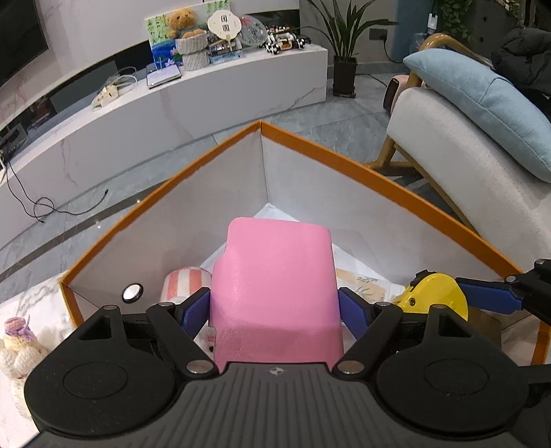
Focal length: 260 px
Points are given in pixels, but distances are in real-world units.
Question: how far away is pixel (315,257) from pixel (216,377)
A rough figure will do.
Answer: 107 mm

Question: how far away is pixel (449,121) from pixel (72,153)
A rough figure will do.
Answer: 1311 mm

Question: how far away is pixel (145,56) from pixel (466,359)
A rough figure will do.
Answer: 1403 mm

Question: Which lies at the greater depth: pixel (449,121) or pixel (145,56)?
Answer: pixel (145,56)

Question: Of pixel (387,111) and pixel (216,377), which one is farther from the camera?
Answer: pixel (387,111)

